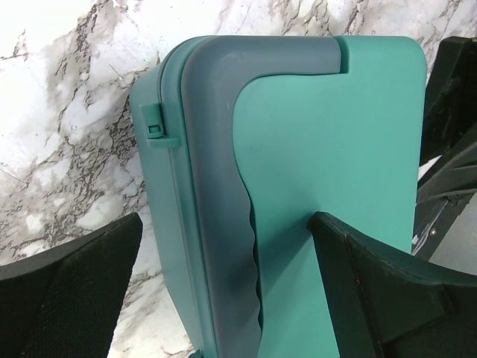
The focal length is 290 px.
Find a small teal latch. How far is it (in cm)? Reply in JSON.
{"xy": [154, 130], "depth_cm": 12.2}
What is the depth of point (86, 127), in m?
0.228
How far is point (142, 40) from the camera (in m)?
0.233
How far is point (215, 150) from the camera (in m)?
0.115
